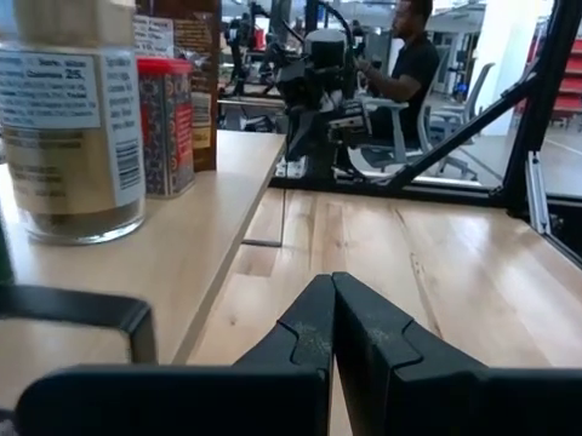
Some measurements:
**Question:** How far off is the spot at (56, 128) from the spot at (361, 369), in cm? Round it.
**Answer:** About 16 centimetres.

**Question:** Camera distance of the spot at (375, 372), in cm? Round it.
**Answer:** About 7 centimetres.

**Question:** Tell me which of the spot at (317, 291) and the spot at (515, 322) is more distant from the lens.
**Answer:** The spot at (515, 322).

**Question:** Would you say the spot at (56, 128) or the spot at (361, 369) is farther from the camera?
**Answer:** The spot at (56, 128).

